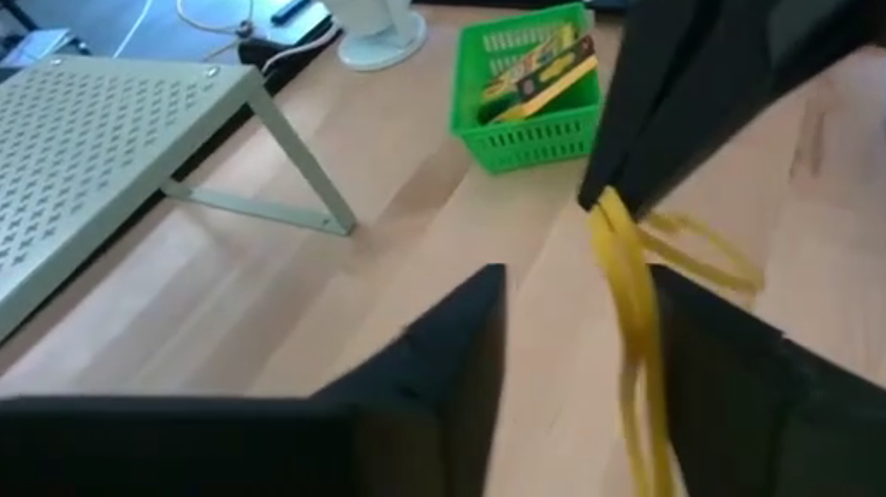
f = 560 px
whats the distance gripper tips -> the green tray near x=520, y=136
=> I'd put it at 312 mm.
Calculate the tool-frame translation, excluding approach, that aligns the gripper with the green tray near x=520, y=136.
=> Move 12 mm left and 47 mm down.
